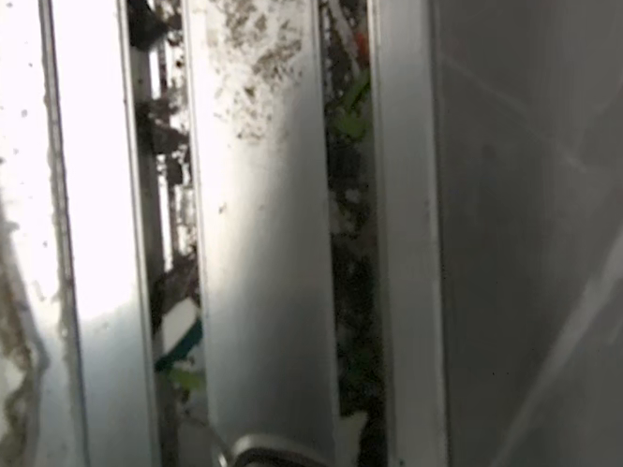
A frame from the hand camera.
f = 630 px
[request] Work out how far the point at x=270, y=89 is from the camera's viewpoint. Measure in centimeters.
[reply] About 9.7 centimetres.
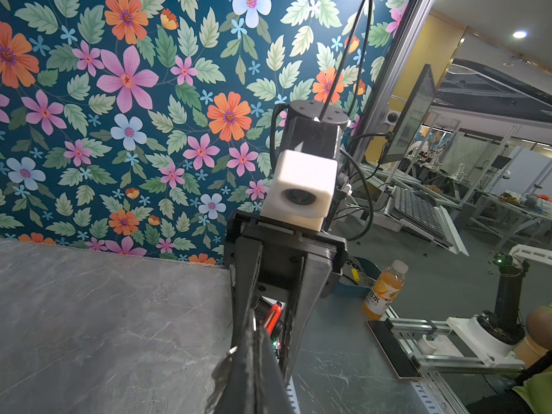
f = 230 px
[request] Work out how far the point at x=526, y=399 is from the camera's viewpoint. Measure in centimeters.
[reply] About 73.3 centimetres.
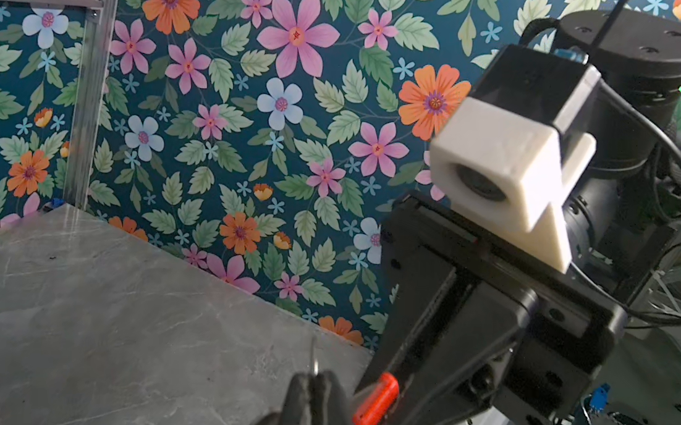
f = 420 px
[request] Work out how far the point at x=293, y=94 is from the camera's viewpoint. Measure in centimeters.
[reply] About 72.6 centimetres.
